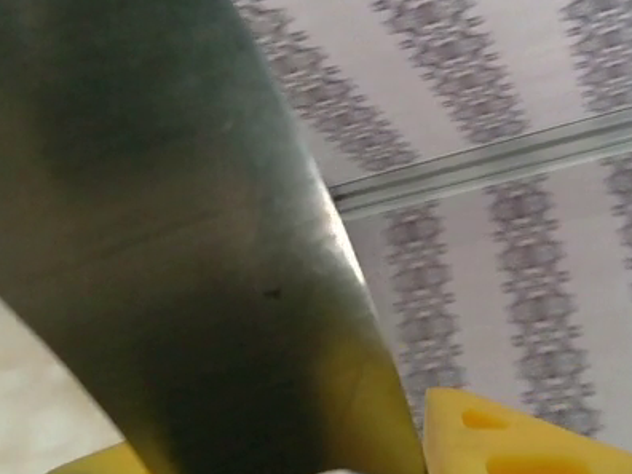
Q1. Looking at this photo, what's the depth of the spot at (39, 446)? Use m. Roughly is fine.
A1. ~0.35 meters.

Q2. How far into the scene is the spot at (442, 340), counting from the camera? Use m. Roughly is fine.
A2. ~0.73 meters.

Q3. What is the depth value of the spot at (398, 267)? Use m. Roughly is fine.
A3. ~0.77 meters.

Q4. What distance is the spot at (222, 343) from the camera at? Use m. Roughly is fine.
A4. ~0.06 meters.

